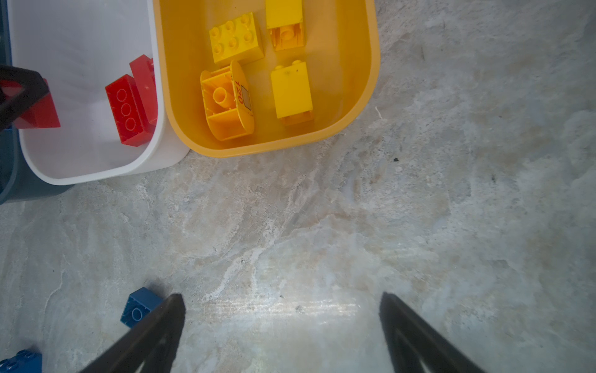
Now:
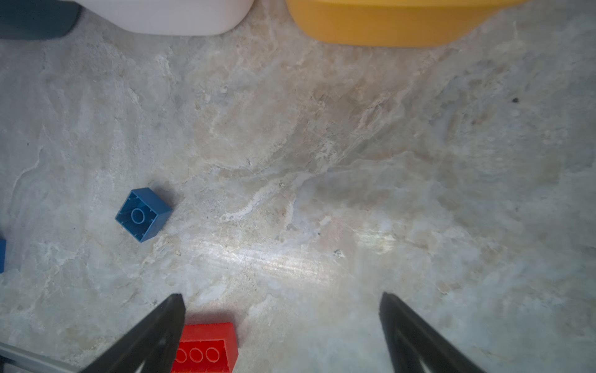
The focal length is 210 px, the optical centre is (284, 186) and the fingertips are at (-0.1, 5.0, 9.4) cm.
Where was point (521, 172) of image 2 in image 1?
[420, 211]
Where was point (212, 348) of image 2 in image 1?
out of view
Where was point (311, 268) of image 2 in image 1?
[281, 327]
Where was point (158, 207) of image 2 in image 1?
[151, 303]
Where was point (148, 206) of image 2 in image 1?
[143, 305]
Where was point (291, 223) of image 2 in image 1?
[256, 292]
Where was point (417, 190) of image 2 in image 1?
[346, 243]
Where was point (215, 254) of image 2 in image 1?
[204, 331]
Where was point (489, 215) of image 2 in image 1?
[407, 251]
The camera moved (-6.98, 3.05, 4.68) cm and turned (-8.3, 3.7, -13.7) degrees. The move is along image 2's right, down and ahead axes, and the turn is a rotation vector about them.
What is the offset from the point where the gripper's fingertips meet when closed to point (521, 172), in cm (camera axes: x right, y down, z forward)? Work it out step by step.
Same point in image 1: (420, 211)
Lens distortion: small
Corrected for the turn = (420, 211) rotated by (8.3, -3.7, 13.7) degrees = (394, 209)
Disparity in x = 394 - 521 = -127 px
Pixels from centre = 394 - 284 = 110 px
Depth = (focal length × move right - pixels from centre × move ahead) / disparity = (210 × (-6.98) - 110 × 4.68) / (-127) = (-1465.8 - 514.8) / (-127) = -1980.6 / (-127) = 15.6 cm
Right of the camera ≈ 17.8 cm
Down from the camera ≈ -1.0 cm
From the fingertips = (right, down, depth) - fingertips = (17.8, -1.0, 15.6) - (-0.1, 5.0, 9.4) = (17.9, -6.0, 6.2) cm
If I closed now, would that point be between the fingertips? no
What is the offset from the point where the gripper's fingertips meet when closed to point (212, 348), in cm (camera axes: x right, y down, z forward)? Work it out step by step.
Same point in image 1: out of view, so can't triangulate
Depth ≈ 18.5 cm
Right of the camera ≈ -6.3 cm
Down from the camera ≈ 13.4 cm
From the fingertips = (right, down, depth) - fingertips = (-6.3, 13.4, 18.5) - (-0.1, 5.0, 9.4) = (-6.2, 8.4, 9.1) cm
If I closed now, would that point be between the fingertips? no
